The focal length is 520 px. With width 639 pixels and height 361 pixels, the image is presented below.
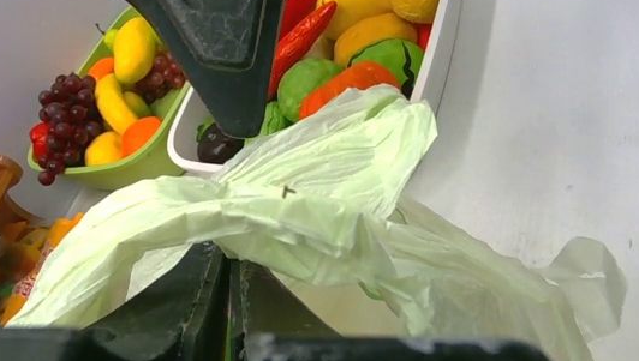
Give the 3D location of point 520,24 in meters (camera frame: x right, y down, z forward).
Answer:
(0.191, -0.150, 0.527)

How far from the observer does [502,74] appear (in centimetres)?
49.9

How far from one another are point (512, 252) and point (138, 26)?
578 mm

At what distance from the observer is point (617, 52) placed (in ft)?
1.512

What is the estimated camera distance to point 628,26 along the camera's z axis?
47.1 centimetres

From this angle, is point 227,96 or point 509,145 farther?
point 509,145

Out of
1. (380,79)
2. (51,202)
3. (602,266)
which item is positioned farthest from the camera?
(51,202)

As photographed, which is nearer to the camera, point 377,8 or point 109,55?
point 377,8

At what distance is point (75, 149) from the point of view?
60.6 cm

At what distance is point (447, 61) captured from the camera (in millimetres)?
507

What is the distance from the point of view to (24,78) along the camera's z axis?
26.63 inches

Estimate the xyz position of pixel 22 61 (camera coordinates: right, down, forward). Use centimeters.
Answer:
(-41.4, -16.6, 67.4)

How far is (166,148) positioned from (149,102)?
0.699 feet

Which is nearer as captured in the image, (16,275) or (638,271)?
(638,271)

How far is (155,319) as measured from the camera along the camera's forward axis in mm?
79

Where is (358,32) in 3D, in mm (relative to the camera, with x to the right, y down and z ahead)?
(37, -148, 530)

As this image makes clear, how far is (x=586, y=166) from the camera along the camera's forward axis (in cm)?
41.3

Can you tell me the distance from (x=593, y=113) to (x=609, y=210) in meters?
0.090

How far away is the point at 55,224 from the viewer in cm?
53.8

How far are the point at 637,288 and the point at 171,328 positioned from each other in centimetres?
35.4

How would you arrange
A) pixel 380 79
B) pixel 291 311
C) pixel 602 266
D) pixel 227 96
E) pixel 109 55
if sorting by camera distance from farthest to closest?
pixel 109 55 > pixel 380 79 > pixel 602 266 > pixel 227 96 > pixel 291 311

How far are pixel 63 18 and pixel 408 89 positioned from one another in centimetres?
55.8

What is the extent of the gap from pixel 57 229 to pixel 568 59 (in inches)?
20.65
